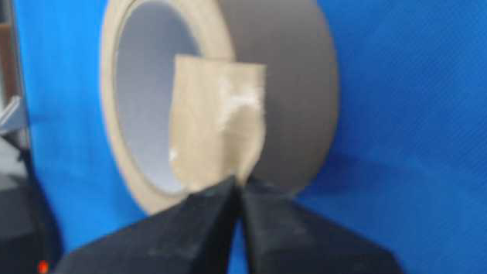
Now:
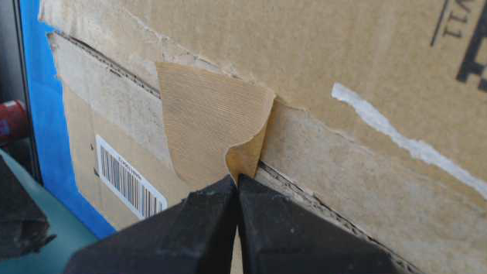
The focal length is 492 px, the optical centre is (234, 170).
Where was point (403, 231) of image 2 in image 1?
out of view
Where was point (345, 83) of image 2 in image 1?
out of view
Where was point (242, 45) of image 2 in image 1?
out of view
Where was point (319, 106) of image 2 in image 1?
out of view
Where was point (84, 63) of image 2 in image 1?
out of view
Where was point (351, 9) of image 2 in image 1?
out of view
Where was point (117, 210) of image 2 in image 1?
out of view
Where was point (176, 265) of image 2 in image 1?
on the gripper
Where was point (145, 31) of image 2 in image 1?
out of view
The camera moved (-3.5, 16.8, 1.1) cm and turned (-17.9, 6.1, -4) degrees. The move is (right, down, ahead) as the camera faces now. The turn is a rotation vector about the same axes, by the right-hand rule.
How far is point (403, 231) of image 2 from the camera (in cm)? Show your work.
In image 1: out of view, so can't triangulate
Estimated depth ≈ 12.4 cm
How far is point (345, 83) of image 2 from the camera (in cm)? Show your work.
In image 1: out of view, so can't triangulate
Estimated depth ≈ 12.5 cm
